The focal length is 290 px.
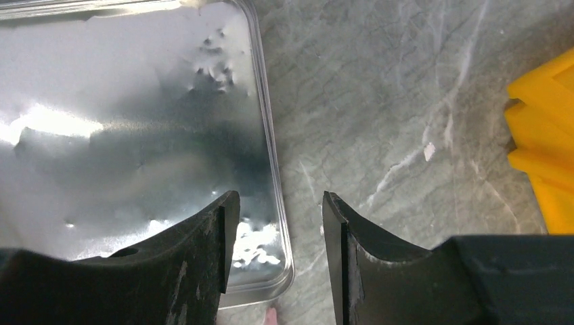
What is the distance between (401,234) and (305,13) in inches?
6.15

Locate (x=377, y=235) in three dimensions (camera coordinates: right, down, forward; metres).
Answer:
(0.025, 0.022, 0.088)

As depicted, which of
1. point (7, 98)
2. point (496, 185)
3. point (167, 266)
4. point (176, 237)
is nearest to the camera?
point (167, 266)

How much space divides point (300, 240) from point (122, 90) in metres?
0.141

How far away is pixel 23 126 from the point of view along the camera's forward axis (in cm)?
16.1

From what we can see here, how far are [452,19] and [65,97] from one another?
0.729 ft

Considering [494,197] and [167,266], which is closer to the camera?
[167,266]

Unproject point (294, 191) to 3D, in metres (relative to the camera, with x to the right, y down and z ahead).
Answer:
(0.001, 0.019, 0.188)

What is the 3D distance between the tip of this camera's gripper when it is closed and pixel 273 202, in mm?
41

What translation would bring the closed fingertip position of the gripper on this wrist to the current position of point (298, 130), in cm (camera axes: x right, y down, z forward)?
(1.0, -3.7, 2.8)

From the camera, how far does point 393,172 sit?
0.192 meters

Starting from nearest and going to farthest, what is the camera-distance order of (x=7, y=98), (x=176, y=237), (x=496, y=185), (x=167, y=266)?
(x=167, y=266)
(x=176, y=237)
(x=7, y=98)
(x=496, y=185)

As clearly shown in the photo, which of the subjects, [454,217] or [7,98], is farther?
[454,217]

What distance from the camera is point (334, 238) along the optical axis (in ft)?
0.349

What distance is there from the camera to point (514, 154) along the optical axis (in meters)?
0.188

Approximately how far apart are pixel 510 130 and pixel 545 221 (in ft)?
0.266

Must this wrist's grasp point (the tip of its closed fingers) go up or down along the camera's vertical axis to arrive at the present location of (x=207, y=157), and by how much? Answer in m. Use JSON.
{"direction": "up", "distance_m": 0.021}

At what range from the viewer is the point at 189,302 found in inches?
3.07

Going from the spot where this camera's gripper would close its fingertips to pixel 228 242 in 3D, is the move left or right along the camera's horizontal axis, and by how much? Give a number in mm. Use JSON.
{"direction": "left", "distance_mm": 23}

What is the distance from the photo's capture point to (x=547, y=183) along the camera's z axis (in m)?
0.173

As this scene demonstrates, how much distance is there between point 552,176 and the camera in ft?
0.542

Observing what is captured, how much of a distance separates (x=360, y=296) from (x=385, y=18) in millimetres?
152

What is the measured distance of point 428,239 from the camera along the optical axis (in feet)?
0.686

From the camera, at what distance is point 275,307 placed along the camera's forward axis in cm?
21.2

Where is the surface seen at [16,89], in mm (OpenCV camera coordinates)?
(-147, -38, 155)

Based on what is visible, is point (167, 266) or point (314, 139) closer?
point (167, 266)

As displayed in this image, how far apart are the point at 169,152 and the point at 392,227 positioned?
15.4cm
